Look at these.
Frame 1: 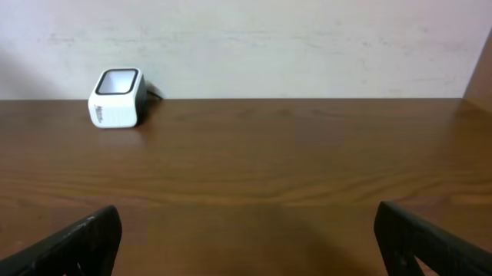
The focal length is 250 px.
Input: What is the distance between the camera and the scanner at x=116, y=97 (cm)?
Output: About 46.7 cm.
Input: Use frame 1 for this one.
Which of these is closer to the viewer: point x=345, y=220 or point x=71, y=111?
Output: Point x=345, y=220.
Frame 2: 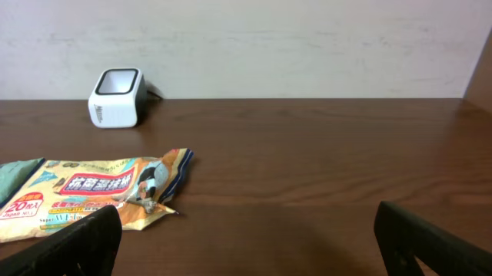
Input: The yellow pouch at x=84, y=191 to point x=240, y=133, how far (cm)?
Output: About 26.6 cm.
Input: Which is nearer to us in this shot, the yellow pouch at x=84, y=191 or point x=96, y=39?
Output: The yellow pouch at x=84, y=191.
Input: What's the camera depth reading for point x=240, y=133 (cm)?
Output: About 47.4 cm.
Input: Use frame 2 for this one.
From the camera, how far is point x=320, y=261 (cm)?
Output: About 25.3 cm.
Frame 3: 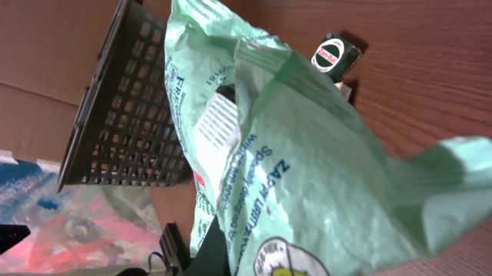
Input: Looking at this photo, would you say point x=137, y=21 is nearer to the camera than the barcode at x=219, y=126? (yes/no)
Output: No.
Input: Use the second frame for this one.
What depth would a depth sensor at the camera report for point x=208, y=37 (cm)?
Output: About 55.0 cm.
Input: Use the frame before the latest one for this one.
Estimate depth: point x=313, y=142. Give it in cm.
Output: About 44.7 cm.
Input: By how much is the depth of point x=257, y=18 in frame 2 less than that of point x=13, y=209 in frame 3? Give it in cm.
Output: 28.3 cm.
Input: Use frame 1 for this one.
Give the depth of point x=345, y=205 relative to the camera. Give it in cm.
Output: About 31.7 cm.
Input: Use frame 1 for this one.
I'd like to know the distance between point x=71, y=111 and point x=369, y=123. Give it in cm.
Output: About 65.1 cm.
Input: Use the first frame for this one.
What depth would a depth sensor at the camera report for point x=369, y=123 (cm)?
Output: About 50.6 cm.
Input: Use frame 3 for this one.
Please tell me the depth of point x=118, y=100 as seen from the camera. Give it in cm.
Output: About 46.8 cm.
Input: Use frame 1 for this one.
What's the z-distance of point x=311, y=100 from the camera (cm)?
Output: About 60.6 cm.
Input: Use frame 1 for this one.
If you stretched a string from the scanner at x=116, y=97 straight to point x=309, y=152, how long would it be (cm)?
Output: About 36.7 cm.
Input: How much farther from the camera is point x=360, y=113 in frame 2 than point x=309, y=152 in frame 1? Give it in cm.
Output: 12.7 cm.
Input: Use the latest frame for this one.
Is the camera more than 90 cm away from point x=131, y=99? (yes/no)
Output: No.
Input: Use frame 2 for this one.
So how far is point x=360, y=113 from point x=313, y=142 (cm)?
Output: About 17.5 cm.
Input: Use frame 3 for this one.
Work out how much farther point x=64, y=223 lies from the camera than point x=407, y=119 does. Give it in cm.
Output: About 62.3 cm.
